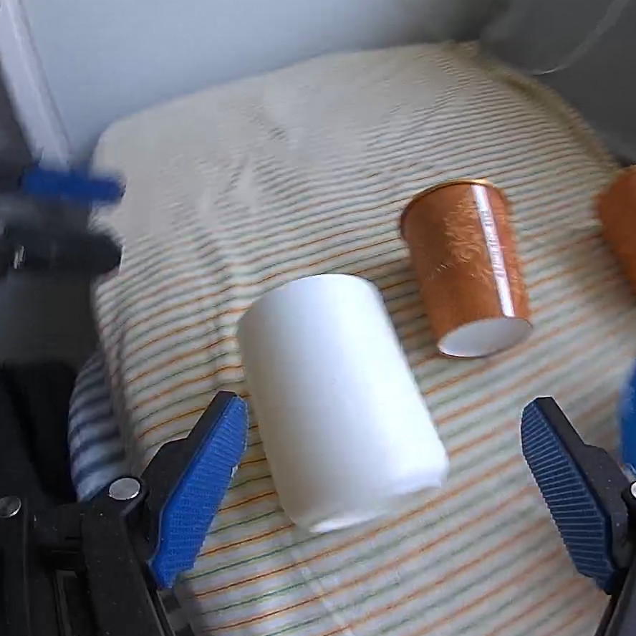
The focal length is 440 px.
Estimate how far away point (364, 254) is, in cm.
30.0
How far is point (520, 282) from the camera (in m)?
0.23
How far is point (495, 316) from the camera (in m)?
0.21
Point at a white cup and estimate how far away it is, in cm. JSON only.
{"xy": [352, 445], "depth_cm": 15.0}
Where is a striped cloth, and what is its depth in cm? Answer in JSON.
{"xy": [432, 633], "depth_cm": 15.4}
